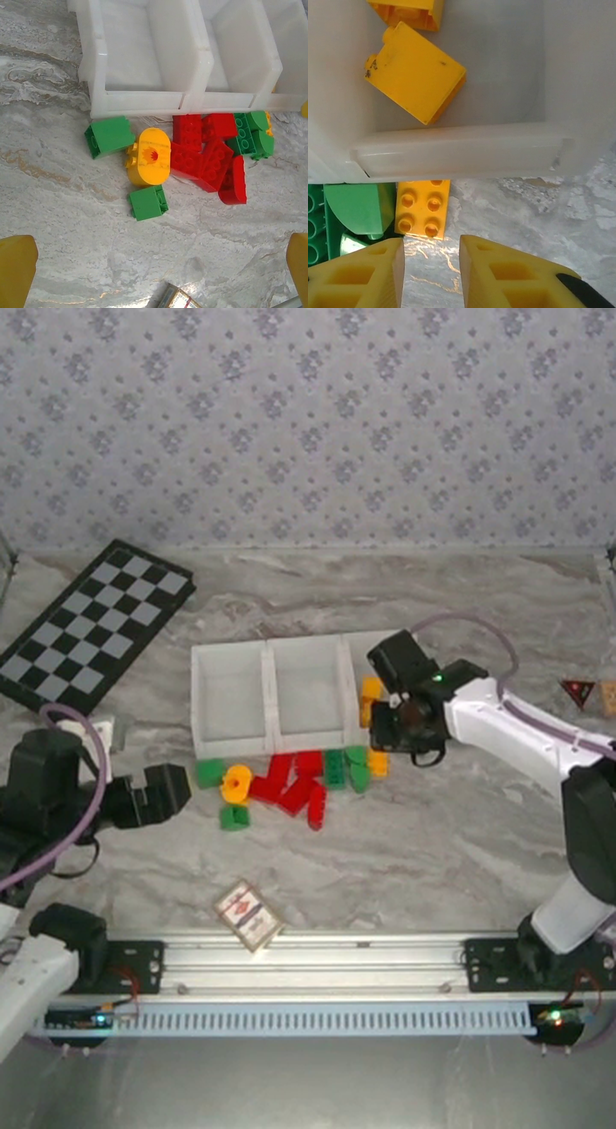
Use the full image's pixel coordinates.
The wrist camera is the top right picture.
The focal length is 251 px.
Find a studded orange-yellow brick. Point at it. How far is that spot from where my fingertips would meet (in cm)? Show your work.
Where the fingertips would meet: at (432, 249), depth ≈ 9.3 cm
Studded orange-yellow brick: at (422, 208), depth ≈ 15.2 cm
Ahead = object depth − fingertip depth = 15.2 − 9.3 = 5.9 cm
Right of the fingertips ≈ -0.5 cm
Down from the fingertips ≈ -0.3 cm
Total distance = √(ahead² + right² + down²) = √(5.9² + (-0.5)² + (-0.3)²) = 5.9 cm
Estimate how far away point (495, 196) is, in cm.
15.5
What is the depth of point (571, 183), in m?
0.147
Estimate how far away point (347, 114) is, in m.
0.117
